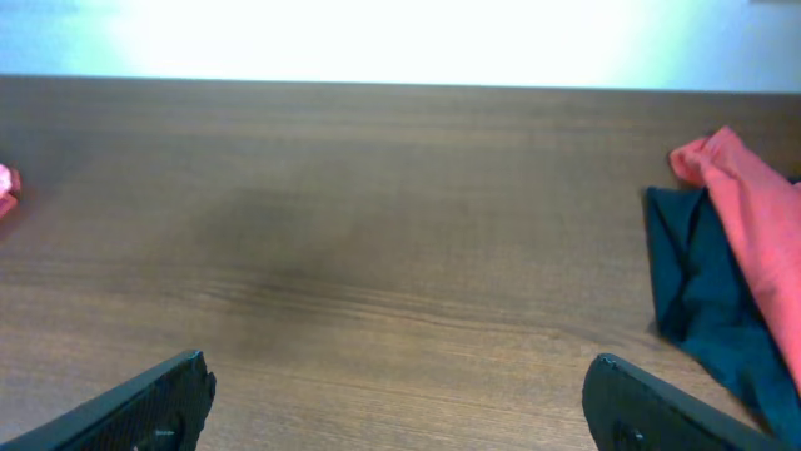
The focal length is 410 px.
- Say the depth of the navy cloth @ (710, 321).
- As far as I can tell, the navy cloth is 36.5 cm from the camera.
- how much to nudge the hand left or right for the navy cloth
- The horizontal offset in the image from the tool tip to the navy cloth is 28.3 cm to the right.
